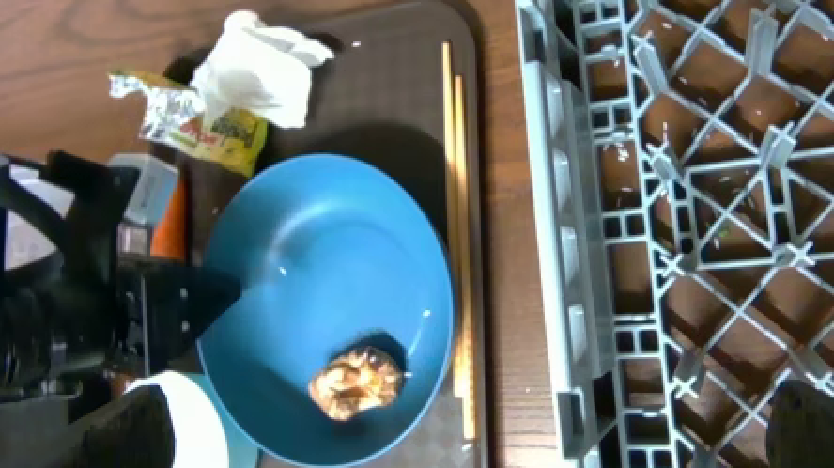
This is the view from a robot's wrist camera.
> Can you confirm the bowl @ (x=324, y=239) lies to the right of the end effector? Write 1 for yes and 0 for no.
0
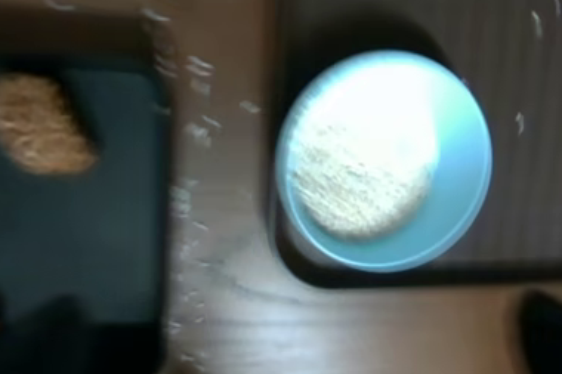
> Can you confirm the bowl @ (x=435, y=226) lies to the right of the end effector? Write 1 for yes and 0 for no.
1
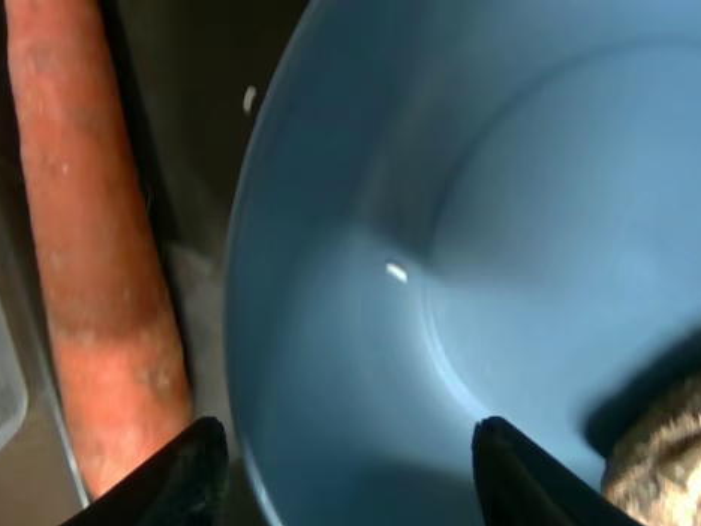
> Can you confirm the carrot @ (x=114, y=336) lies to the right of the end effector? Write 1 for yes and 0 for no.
0
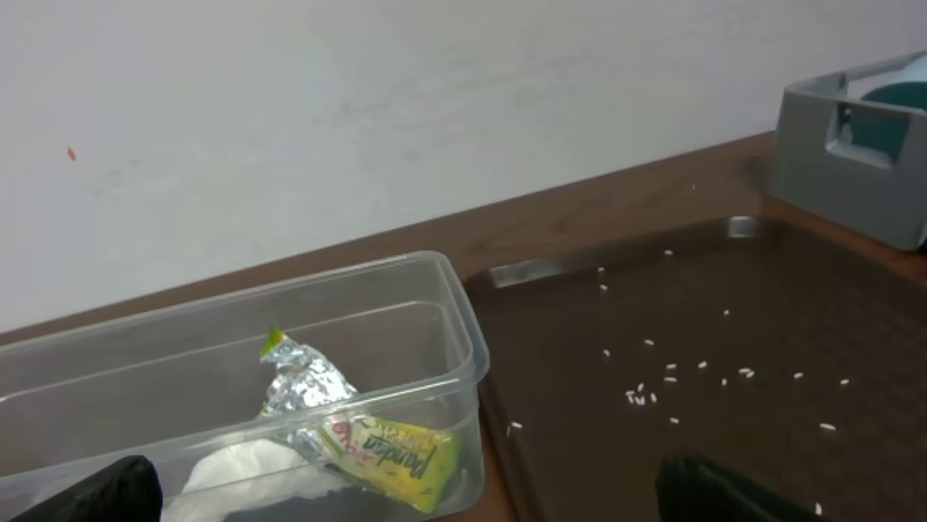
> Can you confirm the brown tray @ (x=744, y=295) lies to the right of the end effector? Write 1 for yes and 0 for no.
1
